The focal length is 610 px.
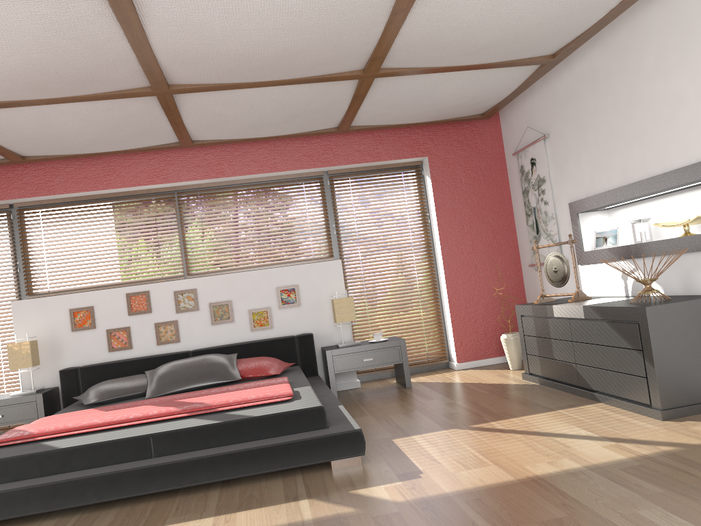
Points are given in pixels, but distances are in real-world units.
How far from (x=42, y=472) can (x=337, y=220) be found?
3.60 meters

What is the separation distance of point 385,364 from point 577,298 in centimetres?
169

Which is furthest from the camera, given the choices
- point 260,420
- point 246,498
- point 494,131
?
point 494,131

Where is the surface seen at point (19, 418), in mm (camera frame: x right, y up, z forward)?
(-2607, -1227, 4781)

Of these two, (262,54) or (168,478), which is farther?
(262,54)

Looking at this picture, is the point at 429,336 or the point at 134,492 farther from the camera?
the point at 429,336

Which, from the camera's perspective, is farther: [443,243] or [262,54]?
[443,243]

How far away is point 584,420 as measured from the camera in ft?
11.3

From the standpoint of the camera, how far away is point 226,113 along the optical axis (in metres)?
4.54

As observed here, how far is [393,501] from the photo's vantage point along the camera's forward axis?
2580 millimetres

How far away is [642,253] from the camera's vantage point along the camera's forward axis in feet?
13.5

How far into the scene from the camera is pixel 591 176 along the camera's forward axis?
15.2ft

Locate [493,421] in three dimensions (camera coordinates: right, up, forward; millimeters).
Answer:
(873, -965, 3696)

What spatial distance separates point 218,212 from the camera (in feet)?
19.3

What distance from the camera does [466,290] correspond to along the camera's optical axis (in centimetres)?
594

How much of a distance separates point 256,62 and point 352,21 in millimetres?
671

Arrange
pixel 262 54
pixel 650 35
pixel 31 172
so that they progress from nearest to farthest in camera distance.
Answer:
pixel 262 54
pixel 650 35
pixel 31 172

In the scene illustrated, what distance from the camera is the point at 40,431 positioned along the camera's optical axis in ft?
11.2

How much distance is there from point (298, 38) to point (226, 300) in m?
2.79

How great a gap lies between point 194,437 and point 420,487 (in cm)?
123

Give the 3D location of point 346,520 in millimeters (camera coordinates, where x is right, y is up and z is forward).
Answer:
(-18, -1031, 2429)

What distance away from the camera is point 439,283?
20.1 ft

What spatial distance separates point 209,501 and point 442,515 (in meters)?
1.18
